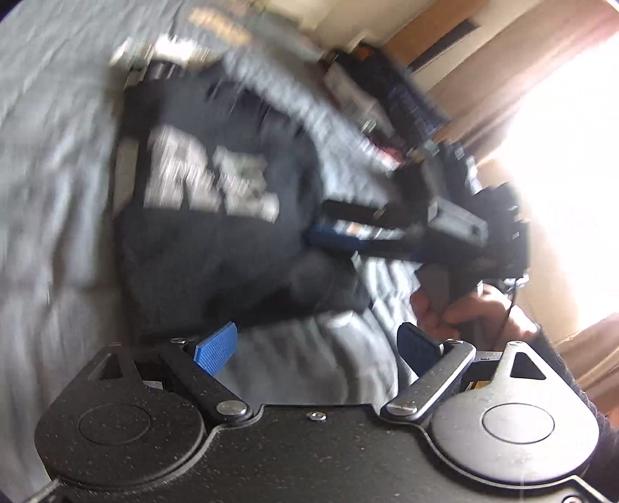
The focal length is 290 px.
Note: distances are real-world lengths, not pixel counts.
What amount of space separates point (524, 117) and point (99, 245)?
1.60 metres

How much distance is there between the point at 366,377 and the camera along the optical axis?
0.25 metres

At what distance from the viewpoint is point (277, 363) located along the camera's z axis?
7.77 inches

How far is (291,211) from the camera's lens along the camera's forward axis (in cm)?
26.4

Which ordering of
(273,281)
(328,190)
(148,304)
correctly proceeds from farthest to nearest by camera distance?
(328,190)
(273,281)
(148,304)

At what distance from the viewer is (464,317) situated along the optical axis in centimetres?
22.2

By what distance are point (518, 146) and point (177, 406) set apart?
164.0cm

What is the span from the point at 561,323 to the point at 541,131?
3.257 ft

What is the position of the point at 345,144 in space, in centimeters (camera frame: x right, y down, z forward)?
(5.6, -23.2, 57.3)

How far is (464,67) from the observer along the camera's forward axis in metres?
1.27

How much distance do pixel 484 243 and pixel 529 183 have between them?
1.39 metres

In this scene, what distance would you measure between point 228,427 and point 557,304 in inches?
64.61

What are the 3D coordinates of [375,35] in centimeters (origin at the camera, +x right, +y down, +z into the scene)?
(39.8, -154.5, 156.4)

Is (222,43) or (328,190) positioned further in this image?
(222,43)

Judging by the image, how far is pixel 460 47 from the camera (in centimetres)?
129.2

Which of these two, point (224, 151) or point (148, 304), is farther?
point (224, 151)

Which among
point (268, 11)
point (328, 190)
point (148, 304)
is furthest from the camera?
point (268, 11)

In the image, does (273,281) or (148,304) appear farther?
(273,281)

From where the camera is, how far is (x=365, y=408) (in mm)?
66

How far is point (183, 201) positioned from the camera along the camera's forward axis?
0.601ft

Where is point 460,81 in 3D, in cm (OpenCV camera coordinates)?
(80.5, -99.2, 128.9)

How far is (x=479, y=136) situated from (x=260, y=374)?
58.90 inches

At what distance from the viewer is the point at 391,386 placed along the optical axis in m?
0.26
